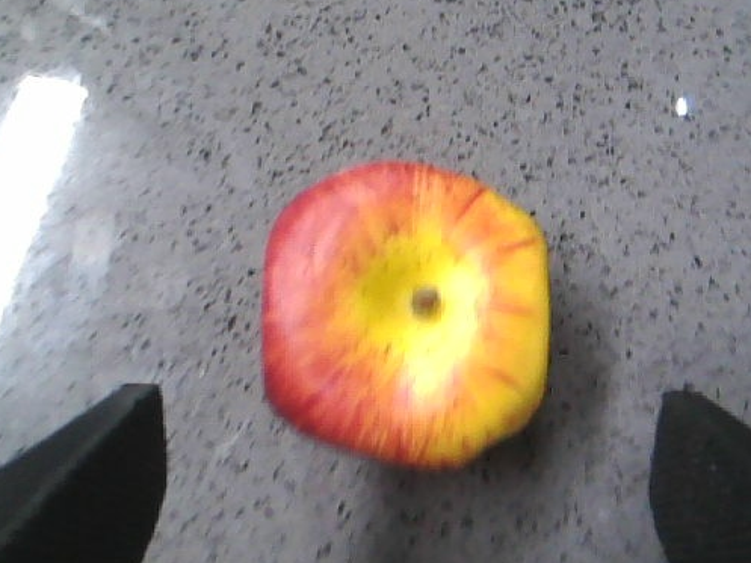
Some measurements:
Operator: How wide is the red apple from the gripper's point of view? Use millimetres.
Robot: 59 millimeters
